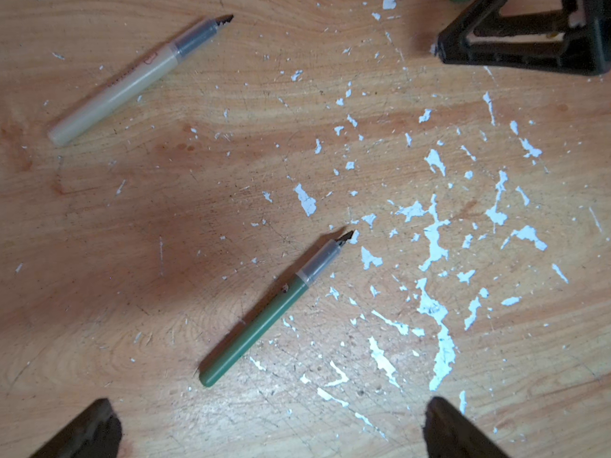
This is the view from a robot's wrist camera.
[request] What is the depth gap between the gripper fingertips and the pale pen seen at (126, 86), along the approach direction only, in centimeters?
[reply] 12.7 centimeters
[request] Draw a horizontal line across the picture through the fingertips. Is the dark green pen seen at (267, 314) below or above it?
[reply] above
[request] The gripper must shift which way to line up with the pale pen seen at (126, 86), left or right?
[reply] left
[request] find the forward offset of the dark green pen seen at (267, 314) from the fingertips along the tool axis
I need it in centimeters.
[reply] 8.5 centimeters
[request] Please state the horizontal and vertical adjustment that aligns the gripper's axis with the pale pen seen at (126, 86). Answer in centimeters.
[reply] left: 7.6 centimeters, up: 7.8 centimeters
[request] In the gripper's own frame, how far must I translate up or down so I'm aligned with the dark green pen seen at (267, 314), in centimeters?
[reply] down: 3.5 centimeters
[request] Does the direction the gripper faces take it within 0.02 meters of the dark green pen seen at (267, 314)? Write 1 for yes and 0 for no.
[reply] 0
